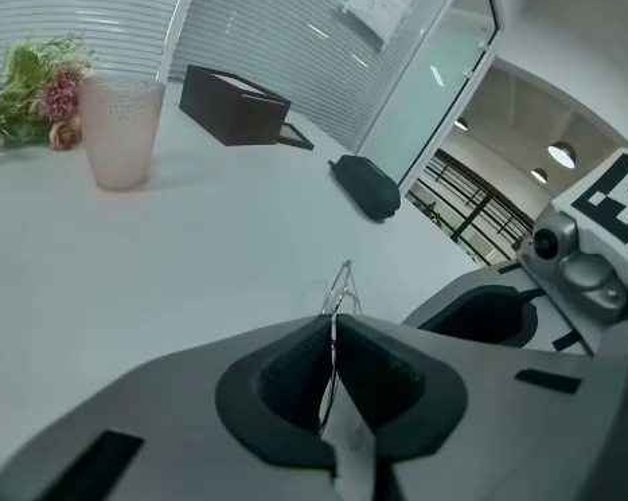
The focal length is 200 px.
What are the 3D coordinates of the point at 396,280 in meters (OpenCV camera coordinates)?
(0.100, 0.039, 0.240)

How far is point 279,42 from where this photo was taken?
1.660ft

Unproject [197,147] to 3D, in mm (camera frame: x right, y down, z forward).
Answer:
(-181, -150, 261)

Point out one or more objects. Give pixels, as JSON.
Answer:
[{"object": "table", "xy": [104, 266]}, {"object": "glasses", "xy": [340, 281]}]

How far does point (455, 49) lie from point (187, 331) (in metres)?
2.04

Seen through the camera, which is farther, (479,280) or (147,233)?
(147,233)

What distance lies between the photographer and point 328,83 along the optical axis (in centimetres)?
73.9

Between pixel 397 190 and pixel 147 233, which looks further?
pixel 397 190

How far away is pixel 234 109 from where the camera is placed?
257 millimetres

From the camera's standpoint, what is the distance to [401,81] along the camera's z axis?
87.8 cm

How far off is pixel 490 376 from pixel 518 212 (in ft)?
7.18

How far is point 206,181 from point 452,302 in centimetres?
26.8

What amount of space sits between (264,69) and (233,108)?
1.830 feet

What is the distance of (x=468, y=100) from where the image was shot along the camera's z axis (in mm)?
1298

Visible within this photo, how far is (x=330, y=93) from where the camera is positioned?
0.78 metres

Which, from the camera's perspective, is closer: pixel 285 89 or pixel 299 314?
pixel 299 314

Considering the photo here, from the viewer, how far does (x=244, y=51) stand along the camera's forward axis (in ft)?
1.60

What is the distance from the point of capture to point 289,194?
0.907 ft
